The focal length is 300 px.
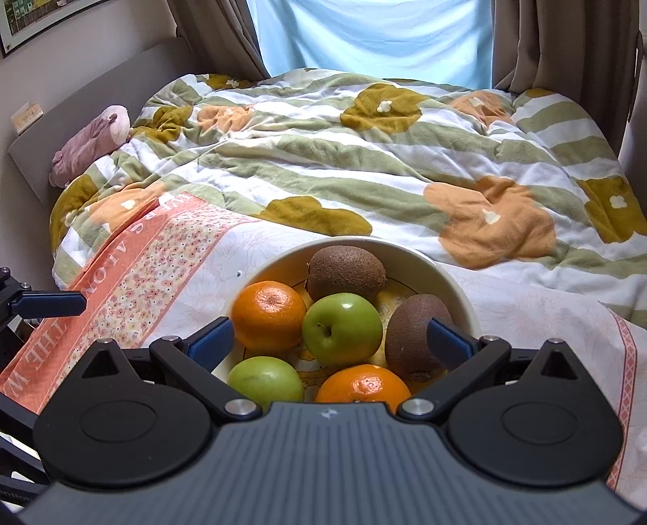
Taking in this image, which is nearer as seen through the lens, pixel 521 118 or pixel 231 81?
pixel 521 118

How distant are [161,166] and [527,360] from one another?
1.094m

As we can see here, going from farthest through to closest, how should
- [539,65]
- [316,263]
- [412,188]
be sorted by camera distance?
[539,65] > [412,188] > [316,263]

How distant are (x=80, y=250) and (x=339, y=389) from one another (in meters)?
0.888

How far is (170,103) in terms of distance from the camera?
1099mm

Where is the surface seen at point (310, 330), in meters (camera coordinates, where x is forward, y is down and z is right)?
(0.196, 0.054, -0.011)

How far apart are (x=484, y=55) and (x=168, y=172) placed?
1.342 m

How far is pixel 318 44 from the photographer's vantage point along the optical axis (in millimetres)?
1245

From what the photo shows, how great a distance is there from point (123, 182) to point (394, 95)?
0.920 metres

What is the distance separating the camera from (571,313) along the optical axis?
8.16 inches

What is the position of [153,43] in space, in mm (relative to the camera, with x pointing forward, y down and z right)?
(1123, -1106, -928)

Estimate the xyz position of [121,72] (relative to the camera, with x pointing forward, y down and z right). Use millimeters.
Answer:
(976, -828, -960)

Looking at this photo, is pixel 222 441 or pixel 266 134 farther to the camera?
pixel 266 134

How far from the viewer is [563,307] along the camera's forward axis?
215 mm

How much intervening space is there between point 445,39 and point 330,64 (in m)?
0.583

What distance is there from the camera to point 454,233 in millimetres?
515

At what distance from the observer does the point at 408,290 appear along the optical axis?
25.0 centimetres

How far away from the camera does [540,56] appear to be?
0.630 m

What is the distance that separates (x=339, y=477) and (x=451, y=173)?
0.676 metres

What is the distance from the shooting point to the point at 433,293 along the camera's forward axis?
0.757 feet

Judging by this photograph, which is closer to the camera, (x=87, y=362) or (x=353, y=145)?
(x=87, y=362)

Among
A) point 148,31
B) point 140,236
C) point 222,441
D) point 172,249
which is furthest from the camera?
point 148,31

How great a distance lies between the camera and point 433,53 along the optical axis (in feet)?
3.488
